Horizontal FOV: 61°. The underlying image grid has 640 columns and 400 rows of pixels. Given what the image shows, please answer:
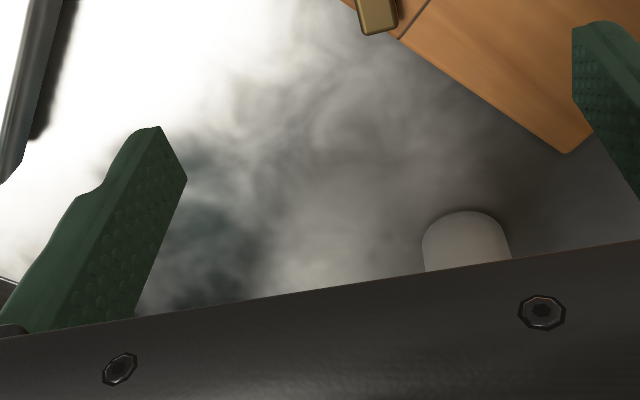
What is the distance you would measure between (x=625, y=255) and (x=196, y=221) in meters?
0.44

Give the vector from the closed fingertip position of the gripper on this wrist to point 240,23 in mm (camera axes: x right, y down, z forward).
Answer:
(-64, -94, 215)

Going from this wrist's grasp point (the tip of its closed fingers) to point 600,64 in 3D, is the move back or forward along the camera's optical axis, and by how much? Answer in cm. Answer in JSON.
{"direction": "back", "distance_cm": 3.3}

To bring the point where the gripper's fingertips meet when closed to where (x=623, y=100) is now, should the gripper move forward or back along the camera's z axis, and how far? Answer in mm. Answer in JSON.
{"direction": "back", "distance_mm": 44}

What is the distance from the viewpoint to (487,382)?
0.05 meters

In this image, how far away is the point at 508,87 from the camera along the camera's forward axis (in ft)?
1.22

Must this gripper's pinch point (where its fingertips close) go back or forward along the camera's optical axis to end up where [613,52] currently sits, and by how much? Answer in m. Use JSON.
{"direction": "back", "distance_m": 0.033}

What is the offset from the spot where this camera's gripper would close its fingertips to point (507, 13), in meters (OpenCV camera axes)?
(0.107, -0.092, 0.191)

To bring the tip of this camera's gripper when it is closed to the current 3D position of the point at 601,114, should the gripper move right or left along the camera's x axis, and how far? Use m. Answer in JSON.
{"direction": "right", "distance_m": 0.053}

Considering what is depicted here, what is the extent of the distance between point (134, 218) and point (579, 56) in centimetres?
11.3

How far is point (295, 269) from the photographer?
50.8cm

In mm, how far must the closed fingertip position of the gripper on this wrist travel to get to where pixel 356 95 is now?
250

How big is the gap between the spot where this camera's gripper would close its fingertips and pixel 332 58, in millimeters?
239

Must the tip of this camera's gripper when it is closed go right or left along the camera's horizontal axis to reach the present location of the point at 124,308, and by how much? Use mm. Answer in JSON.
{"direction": "left", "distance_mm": 54}

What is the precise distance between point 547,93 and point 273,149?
0.664 feet

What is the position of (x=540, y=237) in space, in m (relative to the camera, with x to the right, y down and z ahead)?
(0.190, 0.032, 0.470)

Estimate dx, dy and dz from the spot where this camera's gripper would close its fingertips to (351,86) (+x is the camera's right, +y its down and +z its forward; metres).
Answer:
(0.012, -0.057, 0.240)

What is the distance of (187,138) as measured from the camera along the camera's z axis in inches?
16.70

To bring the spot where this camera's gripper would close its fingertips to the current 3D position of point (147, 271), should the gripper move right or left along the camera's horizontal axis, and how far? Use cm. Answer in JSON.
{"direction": "left", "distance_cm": 5.3}

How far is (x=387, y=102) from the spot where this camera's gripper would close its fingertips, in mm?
254
